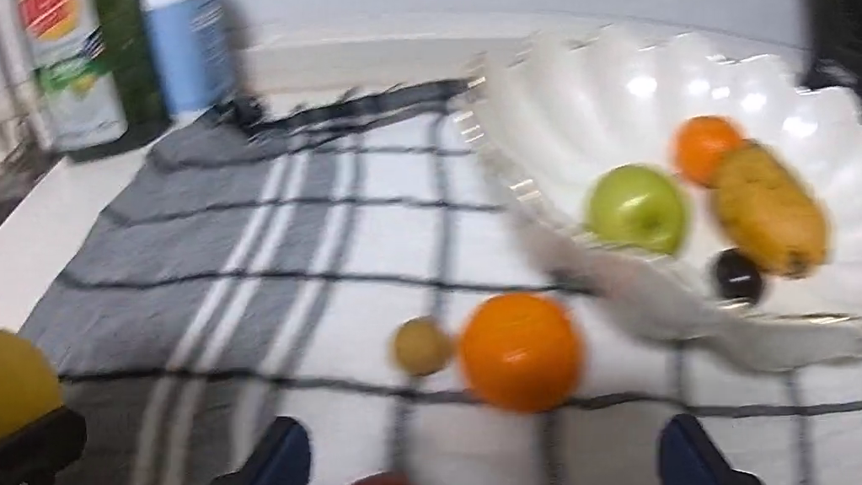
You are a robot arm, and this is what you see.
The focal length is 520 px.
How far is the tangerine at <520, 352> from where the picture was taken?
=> About 17.4 centimetres
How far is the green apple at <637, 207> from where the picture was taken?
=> About 21.3 centimetres
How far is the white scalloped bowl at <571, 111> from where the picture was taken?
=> About 32.1 centimetres
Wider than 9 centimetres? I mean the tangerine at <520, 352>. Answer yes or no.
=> No
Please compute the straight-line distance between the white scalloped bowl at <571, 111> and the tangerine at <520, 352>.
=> About 20.3 centimetres
